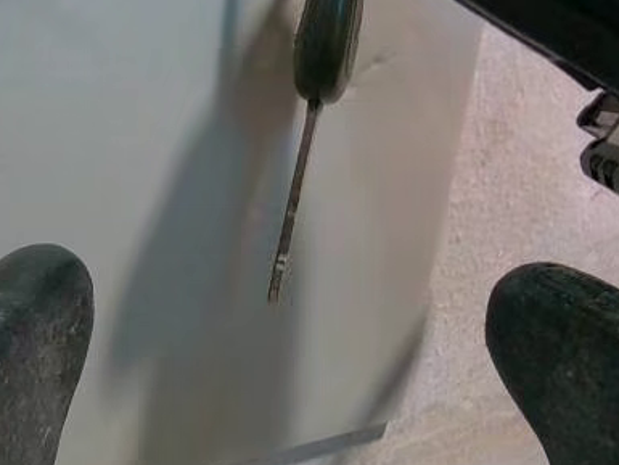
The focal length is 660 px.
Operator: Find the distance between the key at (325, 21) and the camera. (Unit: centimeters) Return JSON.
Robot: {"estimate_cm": 14.5}
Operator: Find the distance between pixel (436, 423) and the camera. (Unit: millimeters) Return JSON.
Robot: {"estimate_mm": 253}
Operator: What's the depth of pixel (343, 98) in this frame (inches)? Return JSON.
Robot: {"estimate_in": 6.7}
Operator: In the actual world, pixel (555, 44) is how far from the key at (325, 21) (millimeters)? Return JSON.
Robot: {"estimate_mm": 48}
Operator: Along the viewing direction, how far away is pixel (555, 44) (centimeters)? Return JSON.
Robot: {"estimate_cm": 12.8}
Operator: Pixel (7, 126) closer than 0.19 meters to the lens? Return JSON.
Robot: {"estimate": true}
